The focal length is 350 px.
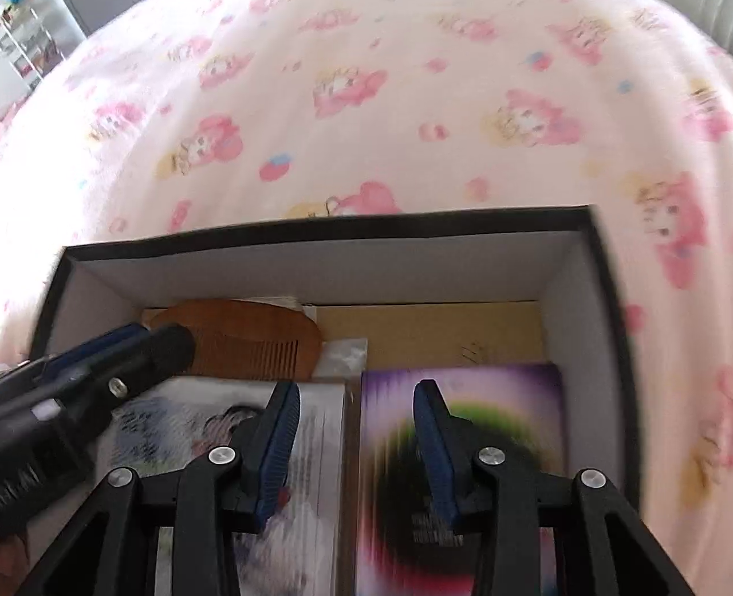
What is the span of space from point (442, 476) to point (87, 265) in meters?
0.230

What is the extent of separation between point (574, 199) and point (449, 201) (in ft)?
0.319

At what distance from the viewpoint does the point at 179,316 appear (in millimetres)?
205

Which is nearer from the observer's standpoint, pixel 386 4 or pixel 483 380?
pixel 483 380

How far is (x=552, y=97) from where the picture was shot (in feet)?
0.862

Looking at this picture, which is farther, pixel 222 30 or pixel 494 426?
pixel 222 30

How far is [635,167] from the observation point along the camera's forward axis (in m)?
0.211

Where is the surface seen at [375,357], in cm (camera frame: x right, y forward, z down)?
(0.5, 19.8, 3.4)

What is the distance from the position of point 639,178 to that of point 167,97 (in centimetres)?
53.7

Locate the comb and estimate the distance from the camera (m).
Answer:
[257, 341], 0.196 m

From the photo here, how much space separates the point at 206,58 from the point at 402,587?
24.08 inches

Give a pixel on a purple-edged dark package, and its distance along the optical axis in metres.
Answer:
(504, 421), 0.155 metres

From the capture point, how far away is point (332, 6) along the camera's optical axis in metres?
0.408

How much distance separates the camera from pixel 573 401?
0.150 m

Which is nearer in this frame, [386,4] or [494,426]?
[494,426]

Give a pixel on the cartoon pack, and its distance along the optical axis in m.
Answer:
[315, 421], 0.167 m

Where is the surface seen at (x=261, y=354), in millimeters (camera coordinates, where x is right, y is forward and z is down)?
(-60, 193, 32)

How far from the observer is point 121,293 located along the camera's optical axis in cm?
20.8

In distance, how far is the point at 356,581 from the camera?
0.131 metres

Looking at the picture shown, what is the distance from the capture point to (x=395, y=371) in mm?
174
